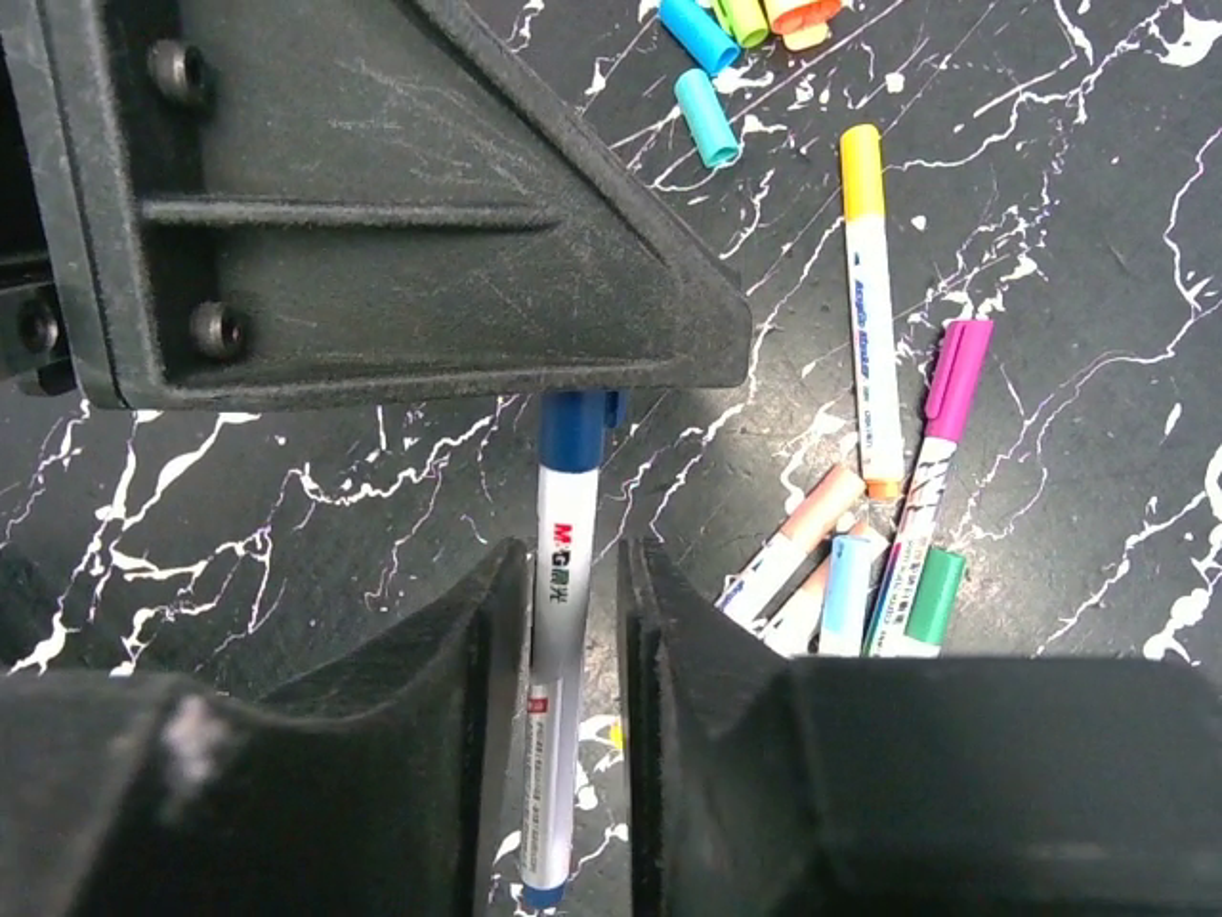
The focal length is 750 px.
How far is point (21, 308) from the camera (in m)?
0.081
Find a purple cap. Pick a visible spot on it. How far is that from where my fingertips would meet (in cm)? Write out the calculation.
Where the fingertips would meet: pixel (571, 550), depth ≈ 14.9 cm
Purple cap: pixel (965, 344), depth ≈ 23.8 cm
Forward = object depth − fingertip depth = 23.8 − 14.9 = 8.9 cm
Right of the fingertips ≈ 12.0 cm
Down from the fingertips ≈ -5.5 cm
Total distance = √(forward² + right² + down²) = √(8.9² + 12.0² + (-5.5)²) = 15.9 cm
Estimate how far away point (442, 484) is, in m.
0.276
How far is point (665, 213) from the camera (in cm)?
10.5
